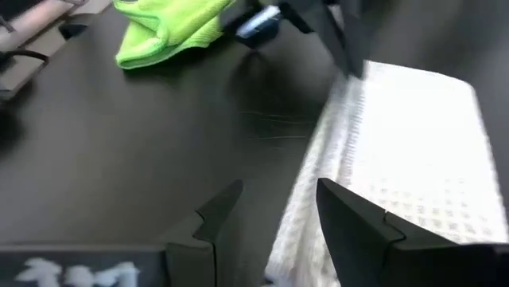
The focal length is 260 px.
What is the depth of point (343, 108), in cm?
20.8
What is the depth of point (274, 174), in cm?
17.6
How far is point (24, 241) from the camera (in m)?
0.151
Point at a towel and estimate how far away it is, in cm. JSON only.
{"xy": [173, 25], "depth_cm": 24.2}
